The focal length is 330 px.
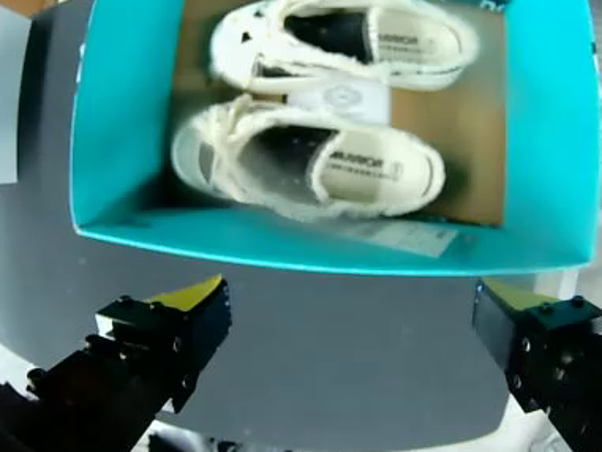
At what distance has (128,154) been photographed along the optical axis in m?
0.291

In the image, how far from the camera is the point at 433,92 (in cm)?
30.6

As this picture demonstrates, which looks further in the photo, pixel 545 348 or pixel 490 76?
pixel 490 76

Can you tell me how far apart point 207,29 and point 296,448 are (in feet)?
1.862

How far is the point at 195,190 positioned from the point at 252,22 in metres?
0.186

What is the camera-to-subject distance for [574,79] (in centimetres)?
17.6

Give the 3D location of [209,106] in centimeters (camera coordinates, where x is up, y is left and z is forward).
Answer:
(12.7, 10.5, 34.6)

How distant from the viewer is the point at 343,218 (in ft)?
0.917

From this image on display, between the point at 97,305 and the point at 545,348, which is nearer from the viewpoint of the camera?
the point at 545,348

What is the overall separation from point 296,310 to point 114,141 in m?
0.258

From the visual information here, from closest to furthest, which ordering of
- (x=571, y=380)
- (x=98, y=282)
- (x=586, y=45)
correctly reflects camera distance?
(x=571, y=380), (x=586, y=45), (x=98, y=282)

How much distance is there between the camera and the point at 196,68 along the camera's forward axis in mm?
340

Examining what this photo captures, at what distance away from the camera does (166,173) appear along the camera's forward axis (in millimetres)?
363

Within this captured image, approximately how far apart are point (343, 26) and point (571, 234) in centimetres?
26.6

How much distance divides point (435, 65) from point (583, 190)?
18.3 cm

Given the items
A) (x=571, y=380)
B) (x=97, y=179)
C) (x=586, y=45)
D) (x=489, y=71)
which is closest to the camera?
(x=571, y=380)

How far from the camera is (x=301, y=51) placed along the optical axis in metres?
0.241

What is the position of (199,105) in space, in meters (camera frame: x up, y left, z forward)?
(0.130, 0.117, 0.347)

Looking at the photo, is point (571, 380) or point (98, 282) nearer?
point (571, 380)

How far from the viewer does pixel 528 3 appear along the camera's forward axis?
217mm

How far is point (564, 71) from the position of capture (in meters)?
0.186

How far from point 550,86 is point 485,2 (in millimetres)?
139

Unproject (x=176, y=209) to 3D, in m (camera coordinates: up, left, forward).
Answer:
(0.013, 0.130, 0.332)
